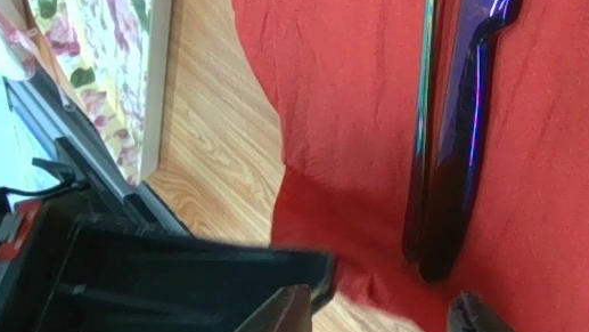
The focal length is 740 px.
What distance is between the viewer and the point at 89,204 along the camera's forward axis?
623mm

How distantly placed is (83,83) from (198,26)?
20.6 centimetres

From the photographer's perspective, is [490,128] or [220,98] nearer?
[490,128]

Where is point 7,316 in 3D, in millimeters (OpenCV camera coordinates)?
(-79, 42, 212)

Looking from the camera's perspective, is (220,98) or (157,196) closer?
(220,98)

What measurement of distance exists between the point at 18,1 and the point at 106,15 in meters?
0.228

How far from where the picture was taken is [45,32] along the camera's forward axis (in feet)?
1.972

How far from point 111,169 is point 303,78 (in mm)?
365

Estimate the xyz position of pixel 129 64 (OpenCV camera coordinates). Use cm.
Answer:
(-10.3, -6.3, 48.7)

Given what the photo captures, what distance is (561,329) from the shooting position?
0.707 ft

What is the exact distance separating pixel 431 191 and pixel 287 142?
0.303 feet

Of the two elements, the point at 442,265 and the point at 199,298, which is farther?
the point at 442,265

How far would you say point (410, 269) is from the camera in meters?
0.264

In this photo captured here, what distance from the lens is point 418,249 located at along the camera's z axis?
0.258m

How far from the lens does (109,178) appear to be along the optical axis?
623mm

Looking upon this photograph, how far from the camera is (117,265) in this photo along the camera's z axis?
0.782ft

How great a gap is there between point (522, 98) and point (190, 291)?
114 millimetres

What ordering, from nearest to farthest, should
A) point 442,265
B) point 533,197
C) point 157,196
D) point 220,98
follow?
point 533,197
point 442,265
point 220,98
point 157,196

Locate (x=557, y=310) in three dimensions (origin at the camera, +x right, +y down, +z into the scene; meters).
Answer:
(0.081, 0.044, 0.215)

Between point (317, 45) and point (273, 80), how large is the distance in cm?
4.0

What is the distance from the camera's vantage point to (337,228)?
0.918 ft

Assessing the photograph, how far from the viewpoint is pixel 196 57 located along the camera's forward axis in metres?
0.405

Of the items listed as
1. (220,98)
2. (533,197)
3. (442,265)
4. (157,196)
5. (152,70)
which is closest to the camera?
(533,197)
